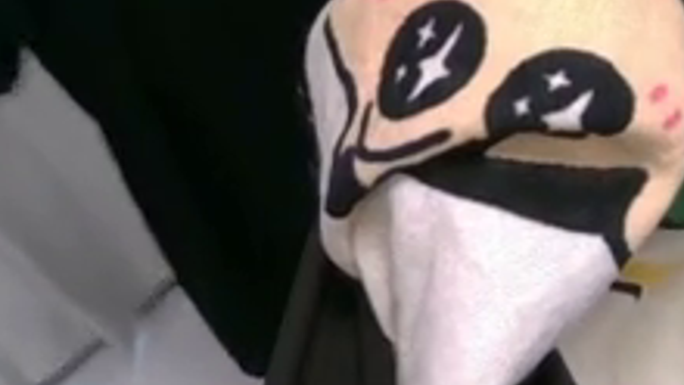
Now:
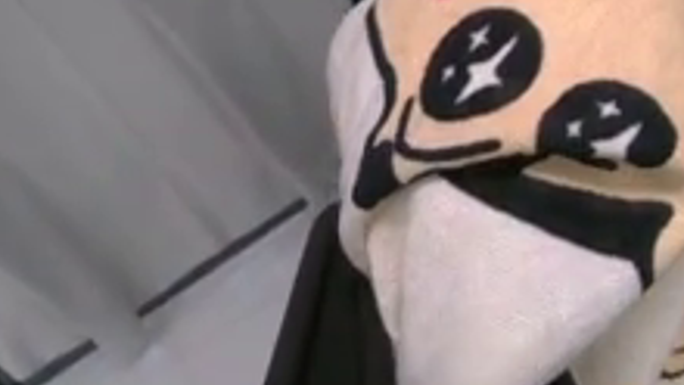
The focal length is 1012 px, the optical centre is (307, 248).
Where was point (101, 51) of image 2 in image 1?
out of view
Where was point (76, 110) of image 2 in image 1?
out of view
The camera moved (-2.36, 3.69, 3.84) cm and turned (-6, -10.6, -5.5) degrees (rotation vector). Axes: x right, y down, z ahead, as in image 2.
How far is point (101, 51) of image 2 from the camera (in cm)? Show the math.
Match in image 1: out of view, so can't triangulate
Depth by eye ≈ 140.5 cm
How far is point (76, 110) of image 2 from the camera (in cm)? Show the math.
Match in image 1: out of view, so can't triangulate
Depth by eye ≈ 144.7 cm
